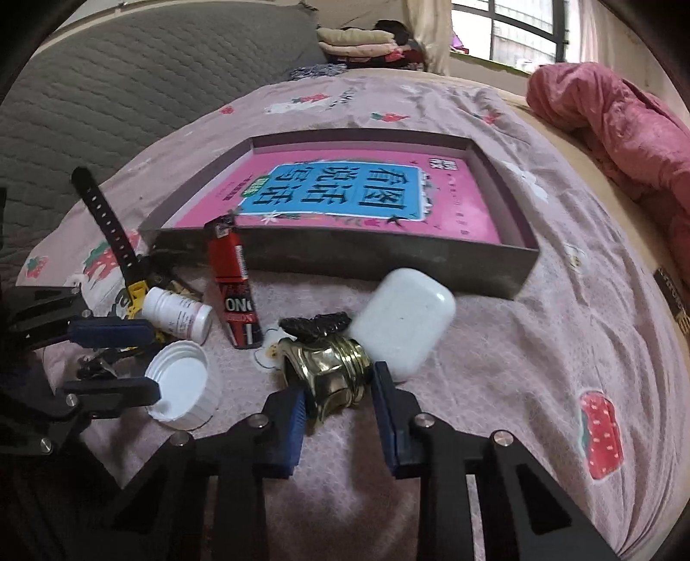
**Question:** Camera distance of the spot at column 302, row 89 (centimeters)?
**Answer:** ~61.3 centimeters

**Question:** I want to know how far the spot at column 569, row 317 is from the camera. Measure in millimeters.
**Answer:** ~128 millimeters

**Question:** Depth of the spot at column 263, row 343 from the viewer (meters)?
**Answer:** ~0.152 meters

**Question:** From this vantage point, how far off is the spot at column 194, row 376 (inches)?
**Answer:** ~5.2 inches

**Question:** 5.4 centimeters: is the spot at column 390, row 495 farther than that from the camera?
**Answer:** yes

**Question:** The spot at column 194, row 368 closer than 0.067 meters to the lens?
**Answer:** no

